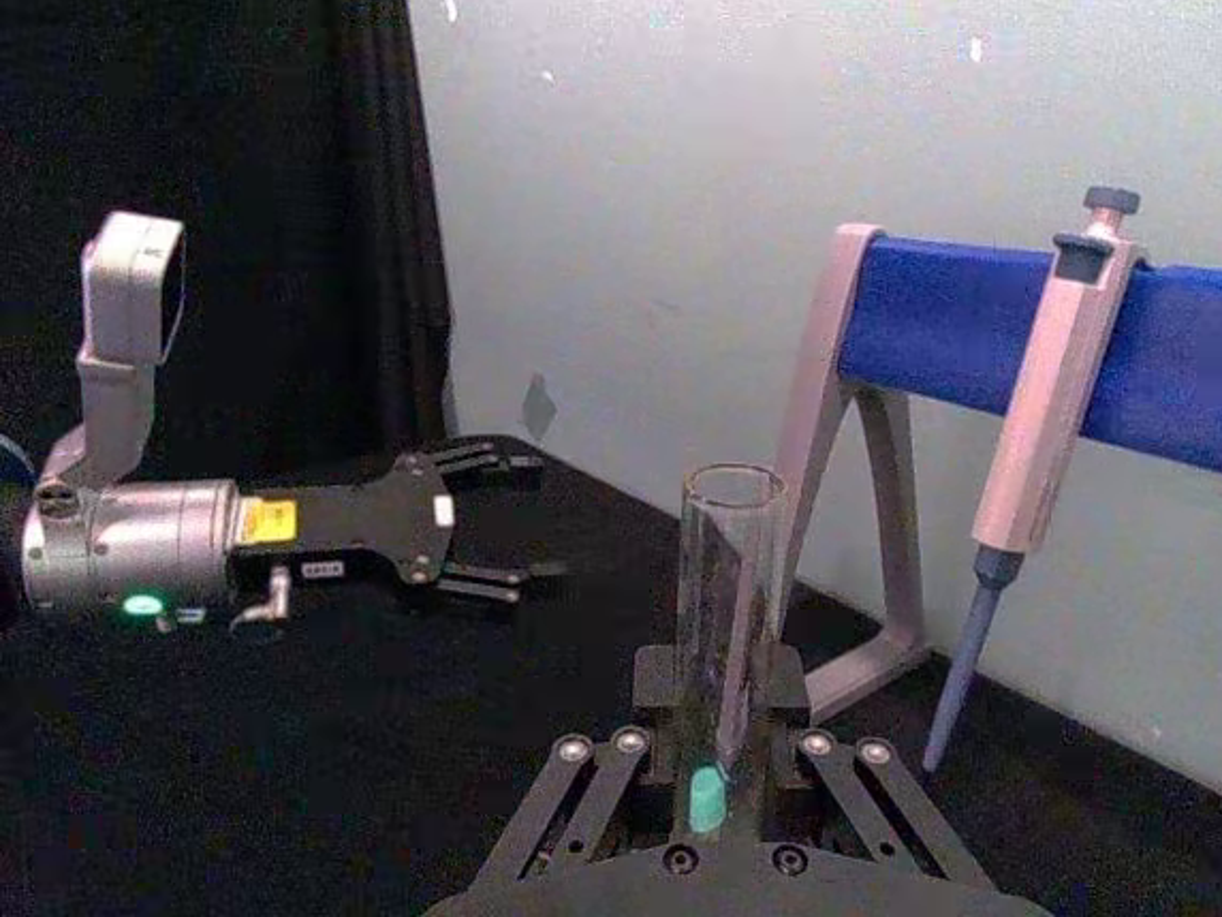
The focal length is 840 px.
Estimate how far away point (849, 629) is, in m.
0.573
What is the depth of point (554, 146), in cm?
78.5
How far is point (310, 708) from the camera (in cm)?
47.5
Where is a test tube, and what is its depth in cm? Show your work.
Location: (733, 762)
Endpoints: (678, 646), (769, 653)
Span in the image = sqrt((769 - 678)^2 + (653 - 646)^2) = 91 px
Physical span ≈ 1.5 cm
Depth = focal length * physical span / span in the image = 840 * 1.5 / 91 = 13.8 cm
